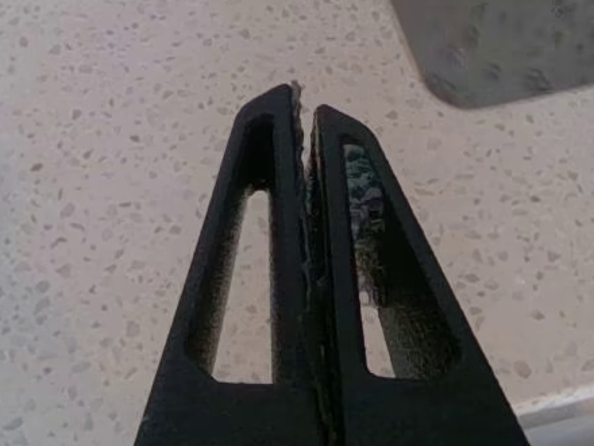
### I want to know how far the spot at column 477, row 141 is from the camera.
Roughly 306 millimeters from the viewpoint.

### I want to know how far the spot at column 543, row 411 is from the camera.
Roughly 272 millimeters from the viewpoint.

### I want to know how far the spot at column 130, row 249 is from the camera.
Roughly 284 millimeters from the viewpoint.

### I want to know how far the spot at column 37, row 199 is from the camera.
Roughly 290 millimeters from the viewpoint.

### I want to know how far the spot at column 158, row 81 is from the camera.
Roughly 310 millimeters from the viewpoint.

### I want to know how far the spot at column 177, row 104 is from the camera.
Roughly 307 millimeters from the viewpoint.

